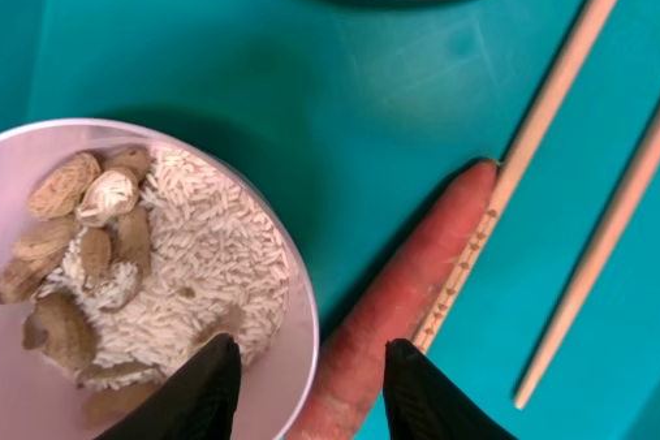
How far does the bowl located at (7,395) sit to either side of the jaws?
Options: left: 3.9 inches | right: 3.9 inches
left: 3.9 inches

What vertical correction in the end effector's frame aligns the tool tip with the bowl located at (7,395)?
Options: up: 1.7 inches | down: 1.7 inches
down: 1.7 inches

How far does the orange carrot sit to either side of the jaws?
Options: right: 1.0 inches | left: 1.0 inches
right: 1.0 inches

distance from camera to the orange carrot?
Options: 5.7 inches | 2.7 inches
5.7 inches

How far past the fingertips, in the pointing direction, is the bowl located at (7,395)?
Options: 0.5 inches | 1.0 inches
1.0 inches

